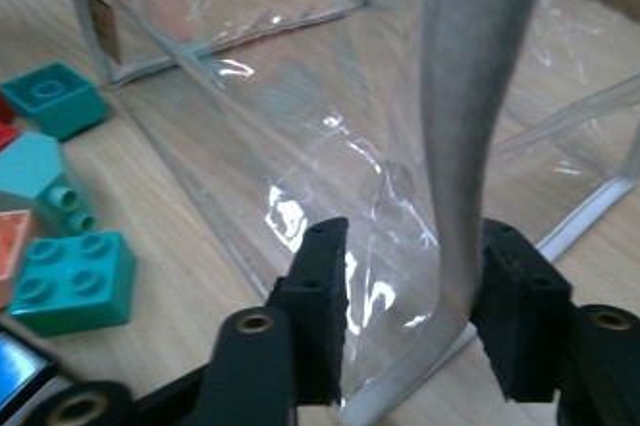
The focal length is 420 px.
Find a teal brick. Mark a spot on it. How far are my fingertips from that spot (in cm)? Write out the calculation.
Where the fingertips would meet: pixel (406, 246), depth ≈ 11.2 cm
Teal brick: pixel (74, 284), depth ≈ 14.6 cm
Forward = object depth - fingertip depth = 14.6 - 11.2 = 3.4 cm
Right of the fingertips ≈ -11.4 cm
Down from the fingertips ≈ 1.5 cm
Straight-line distance = √(forward² + right² + down²) = √(3.4² + (-11.4)² + 1.5²) = 12.0 cm
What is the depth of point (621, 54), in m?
0.329
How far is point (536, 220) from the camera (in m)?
0.209
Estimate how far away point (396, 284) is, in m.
0.181
